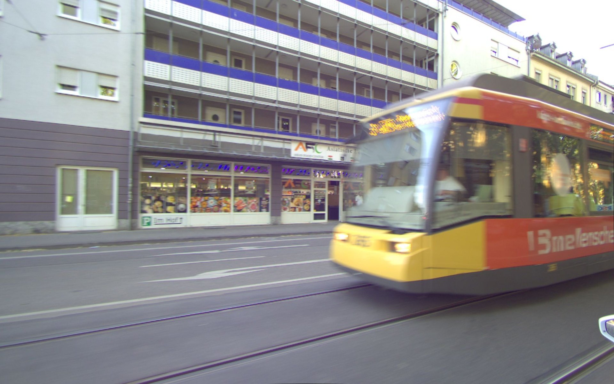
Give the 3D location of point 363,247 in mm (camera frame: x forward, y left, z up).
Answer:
(4845, -829, -781)

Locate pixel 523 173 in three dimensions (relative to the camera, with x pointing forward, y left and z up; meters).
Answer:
(4.56, -3.10, 0.29)

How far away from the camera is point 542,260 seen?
4.67 m

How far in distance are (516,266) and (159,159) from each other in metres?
13.4

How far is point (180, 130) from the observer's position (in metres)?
12.9

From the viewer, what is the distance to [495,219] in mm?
4285

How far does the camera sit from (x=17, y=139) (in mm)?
11119

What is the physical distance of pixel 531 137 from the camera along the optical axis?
4632 millimetres

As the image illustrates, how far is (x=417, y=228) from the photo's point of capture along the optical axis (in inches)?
171

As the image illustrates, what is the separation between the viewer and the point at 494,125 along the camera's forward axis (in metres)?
4.36

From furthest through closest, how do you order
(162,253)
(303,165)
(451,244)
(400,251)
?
(303,165), (162,253), (400,251), (451,244)

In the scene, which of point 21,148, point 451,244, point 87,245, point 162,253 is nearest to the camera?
point 451,244

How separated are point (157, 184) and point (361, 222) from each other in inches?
1156

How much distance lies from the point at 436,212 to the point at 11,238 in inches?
545

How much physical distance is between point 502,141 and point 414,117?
4.16ft

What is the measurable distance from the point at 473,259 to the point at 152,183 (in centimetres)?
3111

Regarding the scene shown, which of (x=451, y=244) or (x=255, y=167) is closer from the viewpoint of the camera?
(x=451, y=244)

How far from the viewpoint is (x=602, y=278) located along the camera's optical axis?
619 centimetres

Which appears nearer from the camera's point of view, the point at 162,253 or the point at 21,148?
the point at 162,253

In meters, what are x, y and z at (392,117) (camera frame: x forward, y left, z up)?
(5.32, -1.40, 1.24)

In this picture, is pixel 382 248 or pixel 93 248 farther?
pixel 93 248

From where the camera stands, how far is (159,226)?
13527 mm

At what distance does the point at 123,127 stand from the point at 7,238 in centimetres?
533
